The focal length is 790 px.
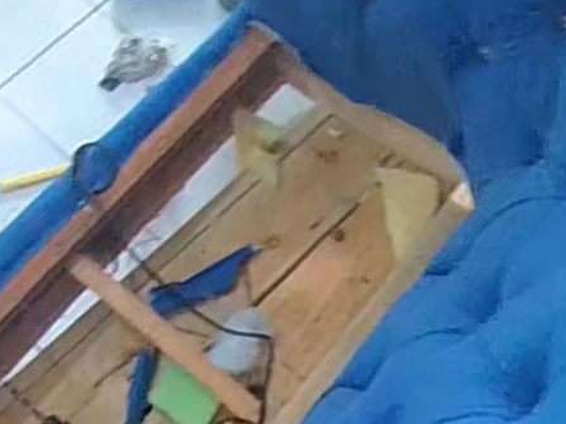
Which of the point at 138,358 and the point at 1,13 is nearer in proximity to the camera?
the point at 138,358

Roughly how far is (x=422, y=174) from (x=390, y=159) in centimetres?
5.7

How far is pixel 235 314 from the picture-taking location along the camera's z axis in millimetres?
1184

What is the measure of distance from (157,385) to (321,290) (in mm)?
281

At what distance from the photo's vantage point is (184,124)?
1.234 metres

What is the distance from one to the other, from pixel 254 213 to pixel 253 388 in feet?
0.922

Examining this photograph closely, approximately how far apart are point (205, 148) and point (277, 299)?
0.878 ft

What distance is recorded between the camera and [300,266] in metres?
1.234

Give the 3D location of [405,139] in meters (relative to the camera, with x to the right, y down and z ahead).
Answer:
(0.199, -0.117, 1.290)

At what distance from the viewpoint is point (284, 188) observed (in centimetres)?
128.1

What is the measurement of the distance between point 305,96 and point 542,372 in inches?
33.63

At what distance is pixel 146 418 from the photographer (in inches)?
44.64

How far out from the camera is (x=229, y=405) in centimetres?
109.3

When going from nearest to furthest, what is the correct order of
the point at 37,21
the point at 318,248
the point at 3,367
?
the point at 3,367
the point at 318,248
the point at 37,21

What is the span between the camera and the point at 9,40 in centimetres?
156.7

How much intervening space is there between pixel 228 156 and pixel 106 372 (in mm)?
388

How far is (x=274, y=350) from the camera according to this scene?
45.68 inches

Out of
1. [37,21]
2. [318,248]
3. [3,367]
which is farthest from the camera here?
[37,21]

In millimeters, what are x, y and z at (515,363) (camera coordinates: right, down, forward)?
(155, 101, 538)

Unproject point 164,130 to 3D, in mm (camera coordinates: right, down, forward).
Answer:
(-184, -126, 1216)

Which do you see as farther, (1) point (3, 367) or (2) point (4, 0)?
(2) point (4, 0)

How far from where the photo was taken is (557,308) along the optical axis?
53.6cm
